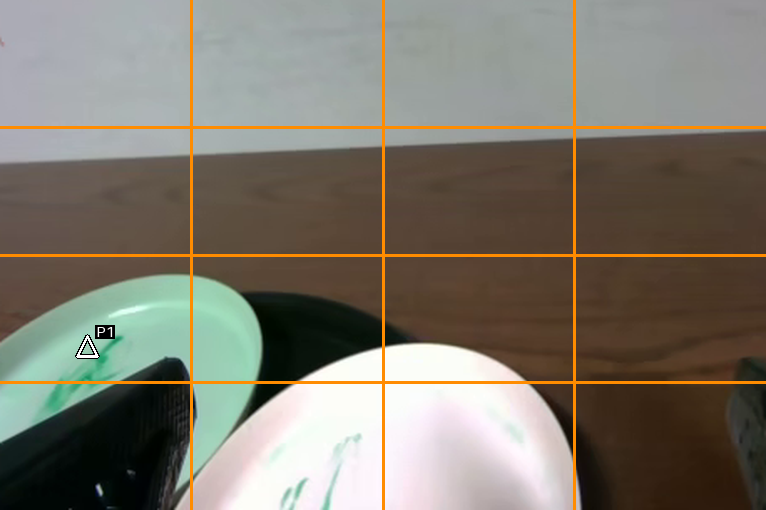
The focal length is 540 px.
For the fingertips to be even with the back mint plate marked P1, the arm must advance 21.3 cm.
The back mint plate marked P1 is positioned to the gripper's left.
